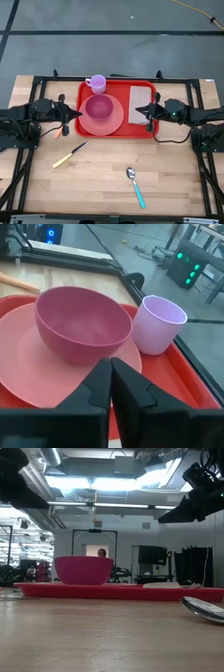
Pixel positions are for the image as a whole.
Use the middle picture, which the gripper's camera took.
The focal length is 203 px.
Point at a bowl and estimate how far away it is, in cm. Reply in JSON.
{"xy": [81, 324], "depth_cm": 38.2}
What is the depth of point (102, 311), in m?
0.38
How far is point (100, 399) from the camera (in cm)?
6.3
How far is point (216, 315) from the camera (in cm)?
279.4
